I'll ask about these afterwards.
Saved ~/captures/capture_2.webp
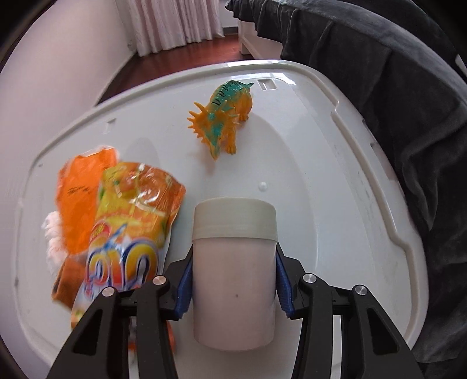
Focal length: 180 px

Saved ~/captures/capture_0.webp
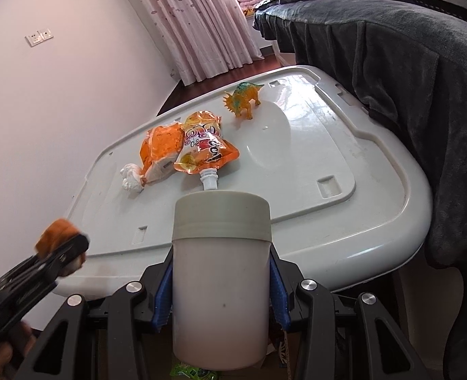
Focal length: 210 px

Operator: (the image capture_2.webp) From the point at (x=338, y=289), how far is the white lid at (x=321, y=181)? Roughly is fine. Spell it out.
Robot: four inches
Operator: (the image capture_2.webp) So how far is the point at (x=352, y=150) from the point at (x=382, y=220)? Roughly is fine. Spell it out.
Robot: three inches
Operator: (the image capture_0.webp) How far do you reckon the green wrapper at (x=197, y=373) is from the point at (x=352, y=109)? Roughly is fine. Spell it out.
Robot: twenty-three inches
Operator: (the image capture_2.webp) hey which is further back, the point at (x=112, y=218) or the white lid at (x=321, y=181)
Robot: the white lid at (x=321, y=181)
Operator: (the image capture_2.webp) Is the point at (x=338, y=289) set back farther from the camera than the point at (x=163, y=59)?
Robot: no
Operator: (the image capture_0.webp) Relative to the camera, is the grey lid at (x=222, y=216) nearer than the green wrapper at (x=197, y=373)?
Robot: yes
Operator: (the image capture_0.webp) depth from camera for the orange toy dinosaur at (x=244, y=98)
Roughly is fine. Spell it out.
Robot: twelve inches
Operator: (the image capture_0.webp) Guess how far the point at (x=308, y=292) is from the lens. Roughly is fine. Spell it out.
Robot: three inches
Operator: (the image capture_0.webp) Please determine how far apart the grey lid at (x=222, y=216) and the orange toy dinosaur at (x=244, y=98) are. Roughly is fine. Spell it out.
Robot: eleven inches
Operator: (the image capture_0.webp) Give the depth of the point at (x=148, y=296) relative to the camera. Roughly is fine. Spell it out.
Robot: three inches
